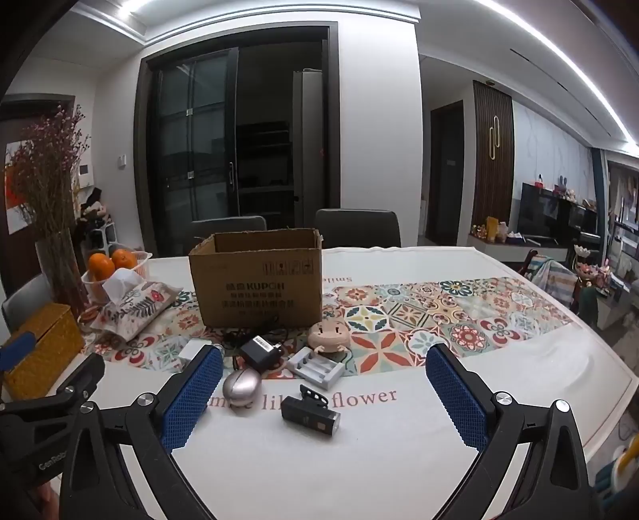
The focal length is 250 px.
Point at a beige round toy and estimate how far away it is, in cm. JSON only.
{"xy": [330, 338], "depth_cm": 36.3}
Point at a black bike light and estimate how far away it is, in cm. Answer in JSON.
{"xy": [310, 414], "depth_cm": 24.8}
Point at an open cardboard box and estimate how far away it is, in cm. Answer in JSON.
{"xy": [258, 286], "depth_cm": 39.9}
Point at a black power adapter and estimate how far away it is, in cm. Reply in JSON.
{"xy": [262, 352], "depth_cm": 34.2}
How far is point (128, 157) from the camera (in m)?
1.290
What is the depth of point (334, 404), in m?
0.290
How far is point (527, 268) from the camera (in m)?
0.682
